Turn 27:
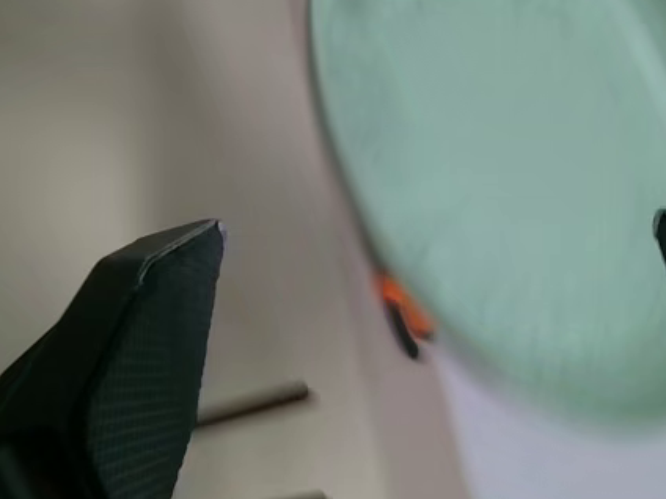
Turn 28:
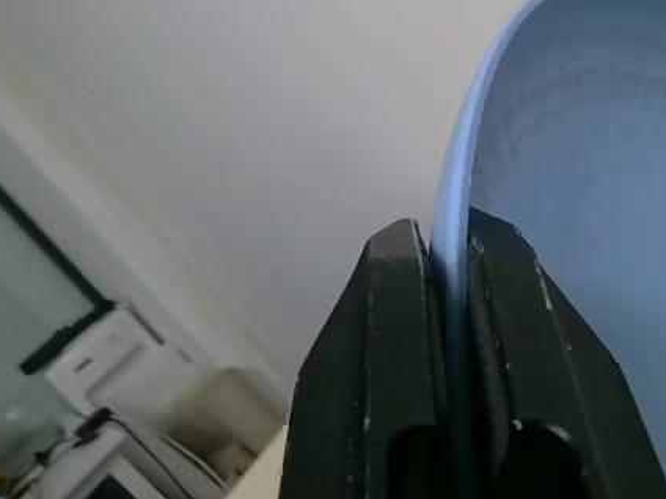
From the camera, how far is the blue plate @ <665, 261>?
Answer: About 0.153 m.
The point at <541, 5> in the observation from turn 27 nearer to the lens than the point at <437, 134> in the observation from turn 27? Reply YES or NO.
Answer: NO.
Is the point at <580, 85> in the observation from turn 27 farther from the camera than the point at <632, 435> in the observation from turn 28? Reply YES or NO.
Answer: YES.
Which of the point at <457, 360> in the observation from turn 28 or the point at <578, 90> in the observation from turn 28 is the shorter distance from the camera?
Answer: The point at <457, 360> in the observation from turn 28.
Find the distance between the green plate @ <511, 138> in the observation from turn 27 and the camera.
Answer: About 0.199 m.
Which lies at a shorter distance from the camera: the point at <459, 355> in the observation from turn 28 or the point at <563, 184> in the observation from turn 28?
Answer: The point at <459, 355> in the observation from turn 28.
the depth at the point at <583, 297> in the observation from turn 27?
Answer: About 0.188 m.
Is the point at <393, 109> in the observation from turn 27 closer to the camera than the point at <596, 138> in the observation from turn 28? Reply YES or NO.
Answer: NO.
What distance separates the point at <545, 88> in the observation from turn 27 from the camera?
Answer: About 0.214 m.
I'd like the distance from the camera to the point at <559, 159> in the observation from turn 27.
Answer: About 0.207 m.
